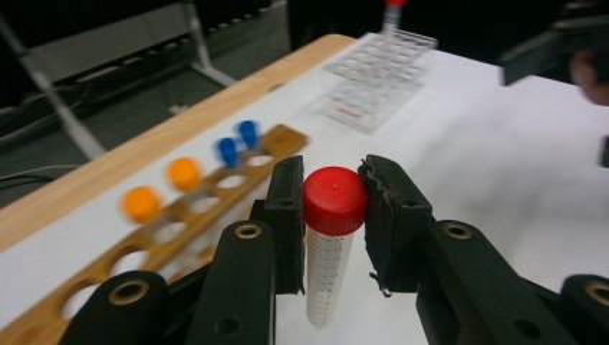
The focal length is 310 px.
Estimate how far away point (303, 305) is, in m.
0.257
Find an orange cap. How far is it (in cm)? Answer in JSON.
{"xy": [140, 203], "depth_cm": 17.7}
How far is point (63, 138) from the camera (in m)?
1.472
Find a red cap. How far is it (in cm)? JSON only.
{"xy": [335, 197], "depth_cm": 8.5}
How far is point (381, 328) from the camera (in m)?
0.242
